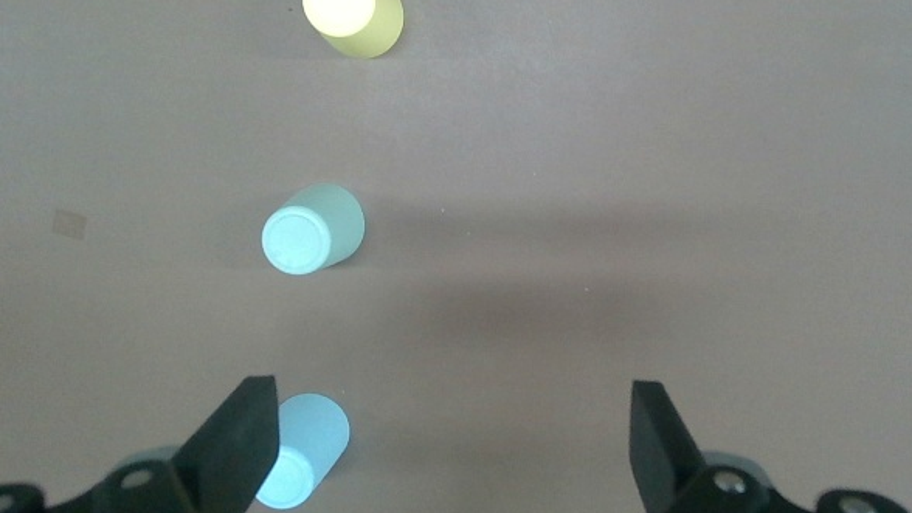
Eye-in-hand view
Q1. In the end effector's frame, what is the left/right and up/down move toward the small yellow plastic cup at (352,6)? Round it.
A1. Left 10 cm, then up 15 cm.

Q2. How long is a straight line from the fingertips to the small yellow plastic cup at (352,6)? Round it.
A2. Around 37 cm.

